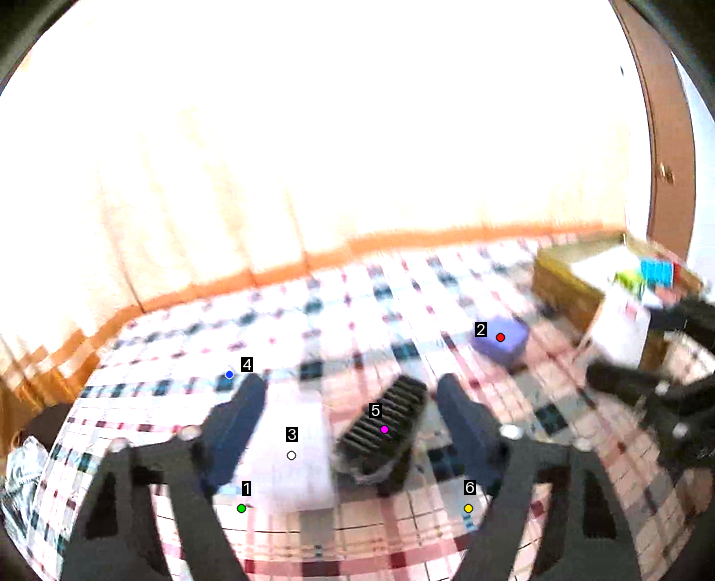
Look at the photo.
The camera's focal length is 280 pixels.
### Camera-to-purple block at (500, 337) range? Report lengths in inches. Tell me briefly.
Somewhere near 8 inches.

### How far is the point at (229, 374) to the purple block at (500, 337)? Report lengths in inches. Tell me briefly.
Best guess: 10 inches.

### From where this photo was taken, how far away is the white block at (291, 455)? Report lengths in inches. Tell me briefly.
The camera is 5 inches from the white block at (291, 455).

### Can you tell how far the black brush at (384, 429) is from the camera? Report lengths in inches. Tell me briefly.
Estimated at 5 inches.

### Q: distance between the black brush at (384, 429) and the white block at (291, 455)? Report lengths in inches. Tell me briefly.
~2 inches

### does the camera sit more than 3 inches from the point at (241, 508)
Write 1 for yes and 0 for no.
1

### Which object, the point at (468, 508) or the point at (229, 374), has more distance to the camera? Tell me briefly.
It would be the point at (229, 374).

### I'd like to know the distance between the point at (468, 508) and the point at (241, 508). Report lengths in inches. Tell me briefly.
Straight line: 5 inches.

